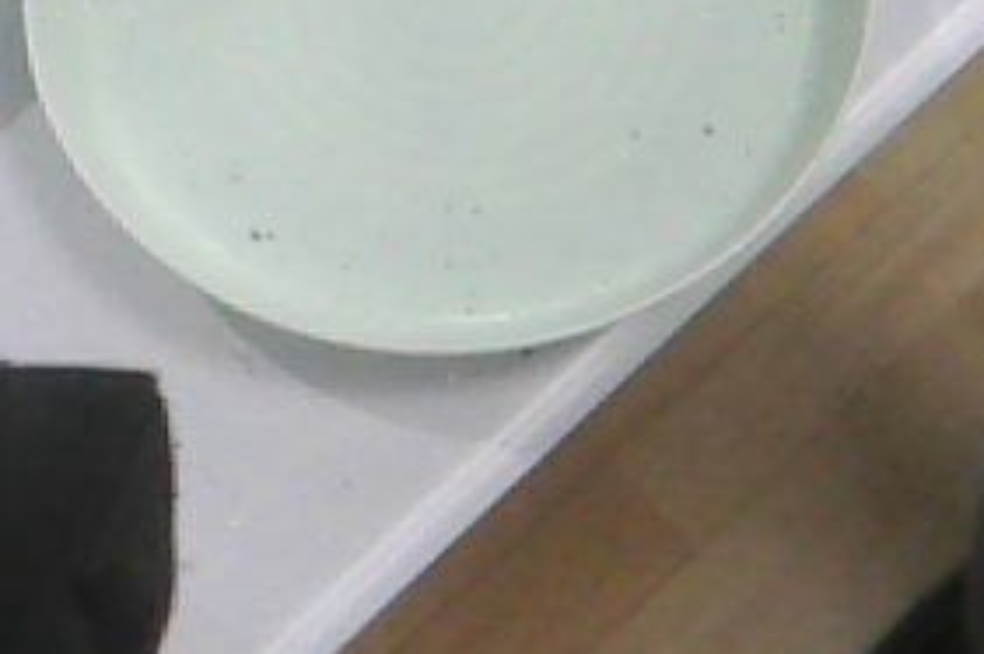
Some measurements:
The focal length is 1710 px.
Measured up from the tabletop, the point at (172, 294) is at 0 mm.
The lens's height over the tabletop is 352 mm.
